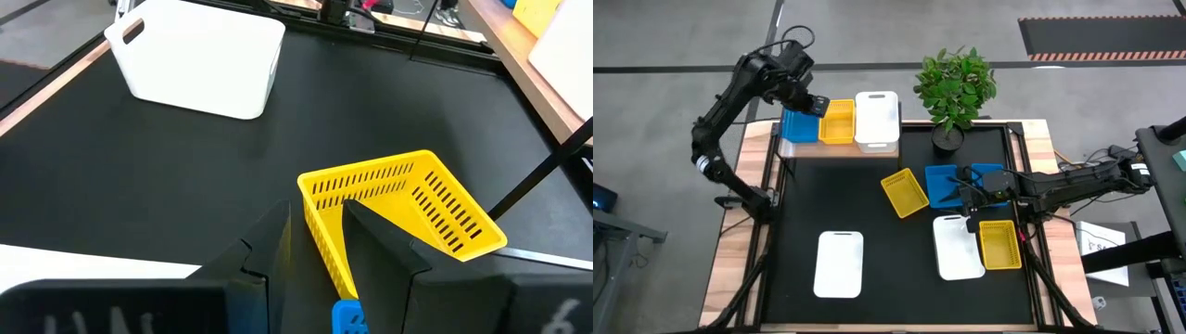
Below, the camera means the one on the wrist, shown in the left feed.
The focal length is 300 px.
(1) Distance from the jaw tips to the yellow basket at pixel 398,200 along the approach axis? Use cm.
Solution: ~20.3 cm
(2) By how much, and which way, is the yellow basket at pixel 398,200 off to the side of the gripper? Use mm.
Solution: right: 104 mm
